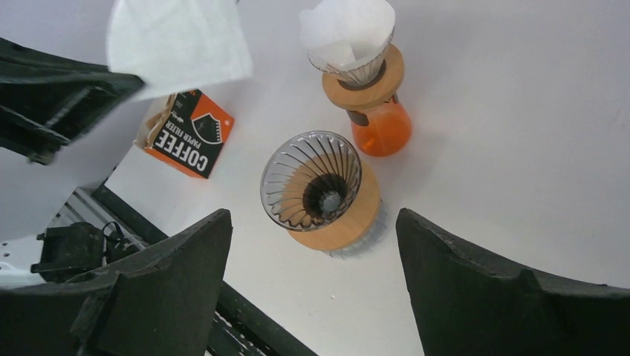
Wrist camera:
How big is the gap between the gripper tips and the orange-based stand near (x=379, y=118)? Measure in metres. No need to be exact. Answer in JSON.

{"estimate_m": 0.29}

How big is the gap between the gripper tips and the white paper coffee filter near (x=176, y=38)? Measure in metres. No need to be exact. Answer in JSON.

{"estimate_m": 0.19}

